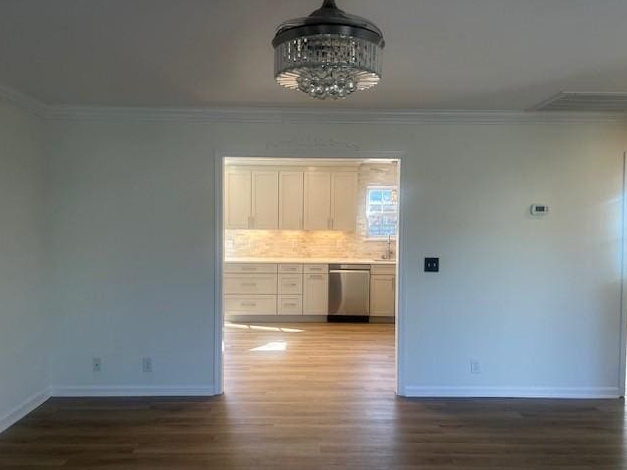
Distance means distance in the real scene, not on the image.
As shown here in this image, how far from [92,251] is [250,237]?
351cm

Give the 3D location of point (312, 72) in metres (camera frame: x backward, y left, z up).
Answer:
(-1.48, 0.00, 0.55)

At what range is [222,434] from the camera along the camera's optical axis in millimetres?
3037

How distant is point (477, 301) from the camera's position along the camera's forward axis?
3.66m

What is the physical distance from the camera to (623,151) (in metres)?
3.61

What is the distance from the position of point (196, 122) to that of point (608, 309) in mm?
3751

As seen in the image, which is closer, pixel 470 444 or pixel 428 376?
pixel 470 444

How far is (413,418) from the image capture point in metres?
3.31

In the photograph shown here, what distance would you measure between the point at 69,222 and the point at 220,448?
216cm

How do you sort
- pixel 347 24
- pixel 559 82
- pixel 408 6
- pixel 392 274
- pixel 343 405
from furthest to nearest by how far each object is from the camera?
pixel 392 274 > pixel 343 405 > pixel 559 82 > pixel 408 6 > pixel 347 24

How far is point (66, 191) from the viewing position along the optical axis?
3.57 metres

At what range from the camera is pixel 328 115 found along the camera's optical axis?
3.62 meters

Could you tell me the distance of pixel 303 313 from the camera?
6.51 meters

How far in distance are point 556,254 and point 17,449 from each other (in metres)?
4.20

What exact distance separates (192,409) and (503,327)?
2.62 metres

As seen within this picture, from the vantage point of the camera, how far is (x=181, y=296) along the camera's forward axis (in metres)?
3.64

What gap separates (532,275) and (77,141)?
12.8ft

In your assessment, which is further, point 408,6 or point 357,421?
point 357,421

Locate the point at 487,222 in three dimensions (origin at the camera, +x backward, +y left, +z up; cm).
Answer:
(-364, -144, 11)

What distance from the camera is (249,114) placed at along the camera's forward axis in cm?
360

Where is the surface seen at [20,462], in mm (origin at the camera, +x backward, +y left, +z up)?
(-2675, 1790, -1390)

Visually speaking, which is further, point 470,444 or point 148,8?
point 470,444

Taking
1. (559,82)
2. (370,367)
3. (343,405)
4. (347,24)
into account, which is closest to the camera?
(347,24)
